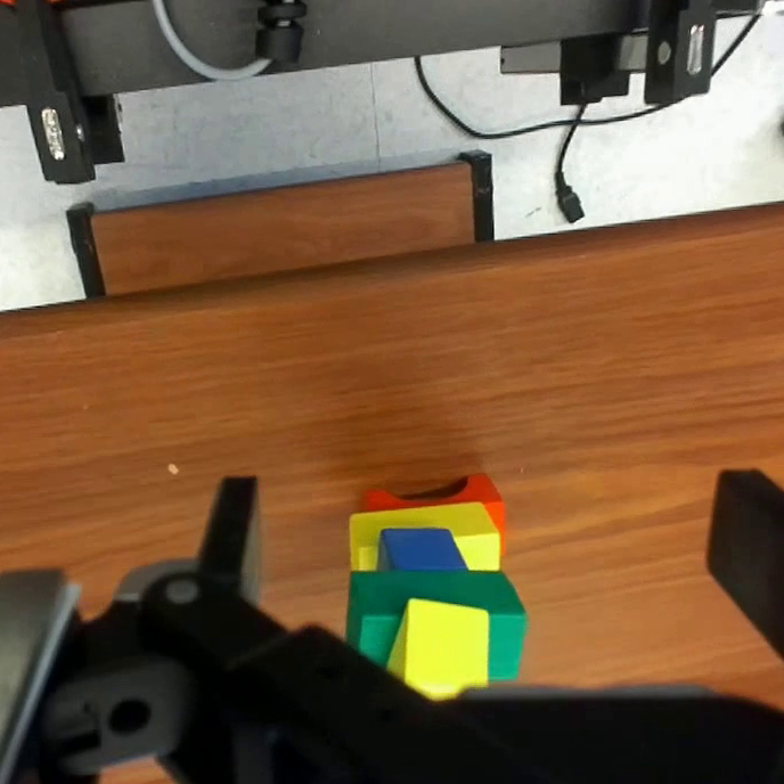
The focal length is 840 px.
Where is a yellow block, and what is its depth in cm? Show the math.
Location: (442, 642)
Endpoints: (395, 642), (488, 659)
Size in the image = √((488 - 395)² + (659 - 642)²) = 95 px
True size ≈ 3.2 cm
Distance = focal length · true size / size in the image = 840 · 3.2 / 95 = 28.3 cm
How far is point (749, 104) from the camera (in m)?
1.005
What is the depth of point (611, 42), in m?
0.377
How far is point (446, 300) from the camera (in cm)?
36.4
